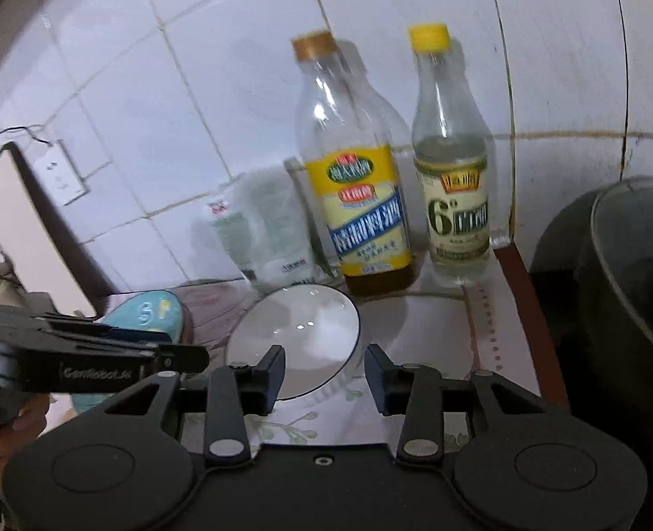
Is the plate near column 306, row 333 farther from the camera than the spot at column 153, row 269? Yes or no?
no

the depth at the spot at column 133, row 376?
129 mm

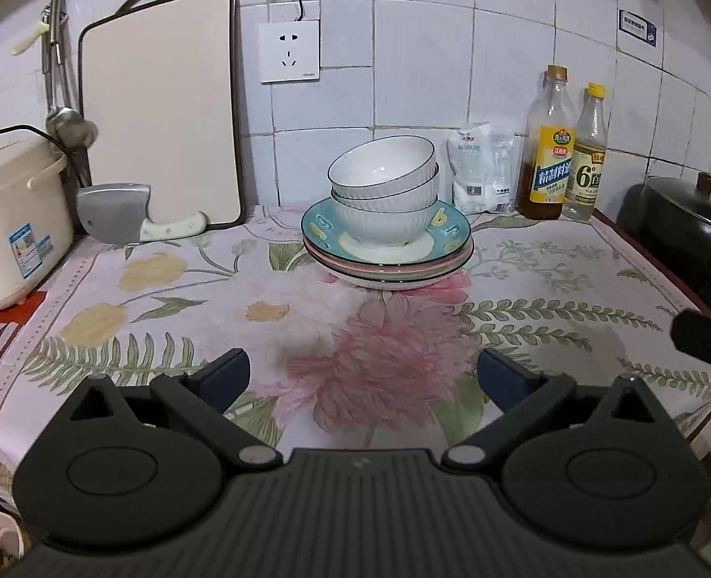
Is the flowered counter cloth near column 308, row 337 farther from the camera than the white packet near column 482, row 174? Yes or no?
no

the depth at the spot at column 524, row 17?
391 mm

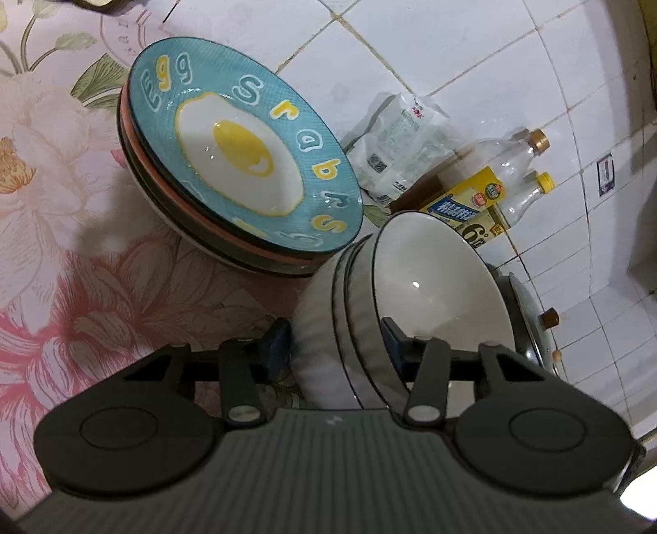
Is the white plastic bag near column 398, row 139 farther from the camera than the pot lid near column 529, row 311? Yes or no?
no

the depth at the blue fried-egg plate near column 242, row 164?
196 mm

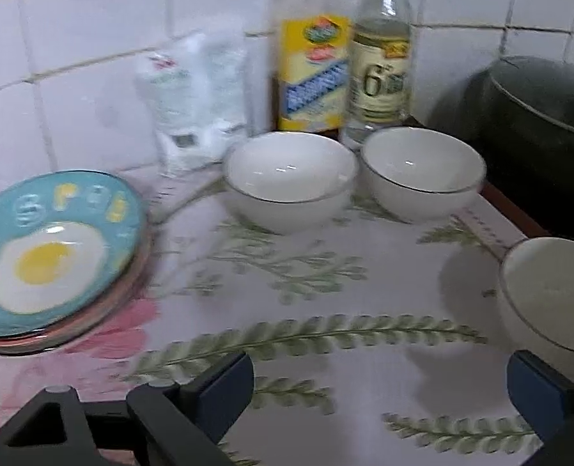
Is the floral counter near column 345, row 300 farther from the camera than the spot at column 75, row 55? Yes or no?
no

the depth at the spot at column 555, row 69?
493 mm

